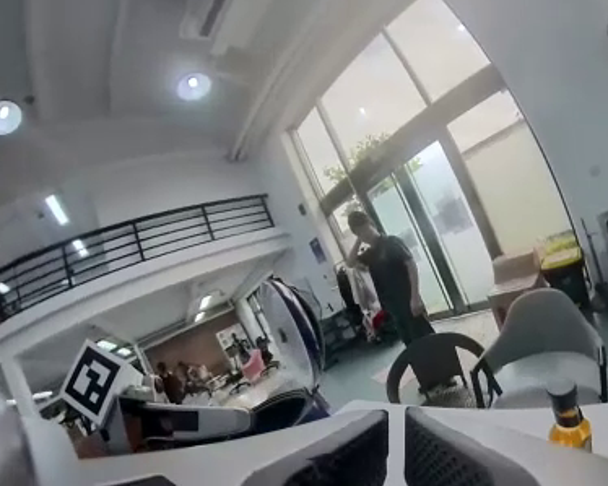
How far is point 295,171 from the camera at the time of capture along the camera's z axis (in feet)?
20.643

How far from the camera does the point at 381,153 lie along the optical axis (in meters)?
4.402

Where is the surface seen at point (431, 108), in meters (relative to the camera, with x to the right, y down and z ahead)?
(1.828, -2.239, 3.444)

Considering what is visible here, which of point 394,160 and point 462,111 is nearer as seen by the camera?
point 462,111

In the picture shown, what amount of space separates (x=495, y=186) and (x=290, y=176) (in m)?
4.768

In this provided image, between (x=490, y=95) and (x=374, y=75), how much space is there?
7.456ft

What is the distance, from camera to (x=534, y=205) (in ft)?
7.848

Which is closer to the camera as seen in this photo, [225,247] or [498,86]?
[498,86]

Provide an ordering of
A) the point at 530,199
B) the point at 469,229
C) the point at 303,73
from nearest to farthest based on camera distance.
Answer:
1. the point at 530,199
2. the point at 469,229
3. the point at 303,73

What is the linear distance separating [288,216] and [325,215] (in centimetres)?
123.8

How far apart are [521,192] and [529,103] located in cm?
120.0

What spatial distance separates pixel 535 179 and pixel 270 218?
6.477m

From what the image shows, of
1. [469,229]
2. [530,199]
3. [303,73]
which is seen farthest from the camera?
[303,73]

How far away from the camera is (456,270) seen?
11.707 ft

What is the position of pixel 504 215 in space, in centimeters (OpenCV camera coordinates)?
(275.3, -52.5, 277.0)

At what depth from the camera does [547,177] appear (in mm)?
2201

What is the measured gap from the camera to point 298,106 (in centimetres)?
598.3

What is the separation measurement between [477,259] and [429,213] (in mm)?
1118

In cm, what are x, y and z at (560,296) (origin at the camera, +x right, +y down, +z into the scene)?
(107.7, 18.8, 67.1)

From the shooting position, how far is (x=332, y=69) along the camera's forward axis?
16.628 ft

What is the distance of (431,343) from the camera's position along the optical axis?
127.3cm

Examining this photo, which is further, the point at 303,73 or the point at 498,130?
the point at 303,73

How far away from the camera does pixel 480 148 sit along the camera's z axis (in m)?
2.945
